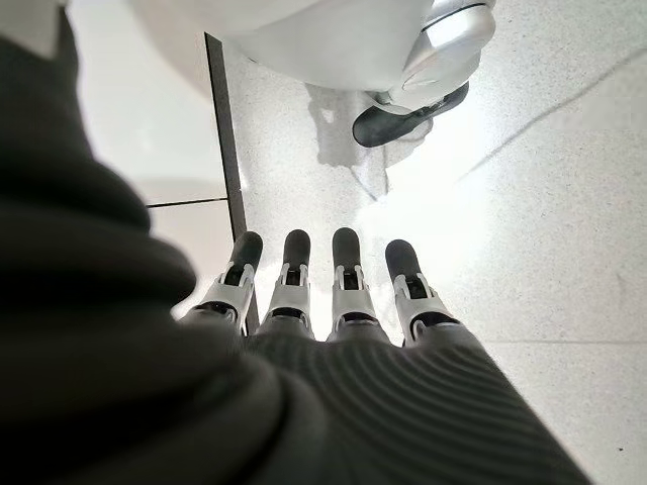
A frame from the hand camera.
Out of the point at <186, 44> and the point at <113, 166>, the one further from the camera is the point at <186, 44>.
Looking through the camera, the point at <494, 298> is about 52.5 cm away.
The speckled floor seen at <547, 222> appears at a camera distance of 48.3 cm.
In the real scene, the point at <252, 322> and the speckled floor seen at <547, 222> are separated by 54.8 cm, point to point.
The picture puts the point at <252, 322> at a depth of 62.2 cm.
